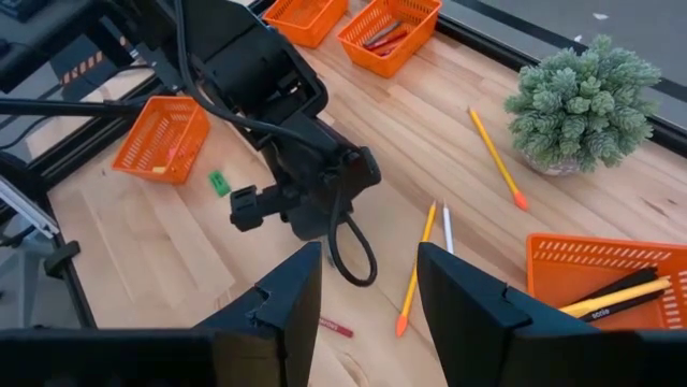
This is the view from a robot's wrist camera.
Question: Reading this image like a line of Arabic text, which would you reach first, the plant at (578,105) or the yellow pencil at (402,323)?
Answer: the plant

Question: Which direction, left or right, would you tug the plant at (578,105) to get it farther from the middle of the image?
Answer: right

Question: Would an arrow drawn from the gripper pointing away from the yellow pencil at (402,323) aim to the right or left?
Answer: left

